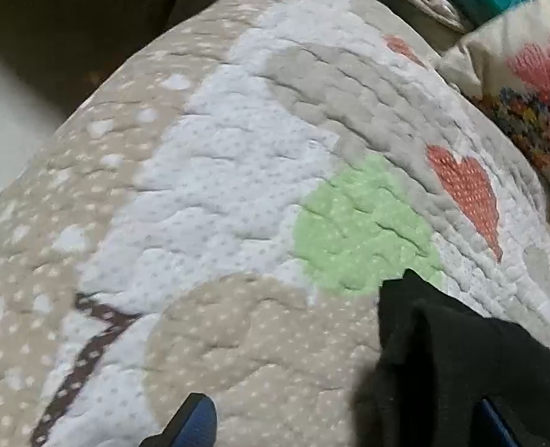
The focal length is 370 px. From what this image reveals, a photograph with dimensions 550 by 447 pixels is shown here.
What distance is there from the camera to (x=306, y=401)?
0.427ft

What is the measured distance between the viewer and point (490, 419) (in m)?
0.083

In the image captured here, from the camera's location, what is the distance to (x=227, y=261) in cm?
14.0

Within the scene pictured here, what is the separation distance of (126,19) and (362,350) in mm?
718

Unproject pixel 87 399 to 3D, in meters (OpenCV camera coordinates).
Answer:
(-0.065, 0.053, 0.102)

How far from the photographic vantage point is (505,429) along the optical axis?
0.244 ft

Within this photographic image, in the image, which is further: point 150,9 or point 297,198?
point 150,9

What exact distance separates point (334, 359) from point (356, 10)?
26.5cm

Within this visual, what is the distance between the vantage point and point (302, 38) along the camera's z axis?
0.712 feet

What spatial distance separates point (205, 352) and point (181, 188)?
0.211ft

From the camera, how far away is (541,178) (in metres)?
0.312

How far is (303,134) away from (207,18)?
4.60 inches

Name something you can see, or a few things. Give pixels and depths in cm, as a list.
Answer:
- quilt (225, 202): 15.0 cm

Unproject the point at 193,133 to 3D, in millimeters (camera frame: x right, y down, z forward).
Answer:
(-37, -40, 160)

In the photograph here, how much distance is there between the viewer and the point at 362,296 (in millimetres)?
163

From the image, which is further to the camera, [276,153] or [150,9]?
[150,9]

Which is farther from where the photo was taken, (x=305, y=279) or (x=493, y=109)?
(x=493, y=109)

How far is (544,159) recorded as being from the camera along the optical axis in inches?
11.70
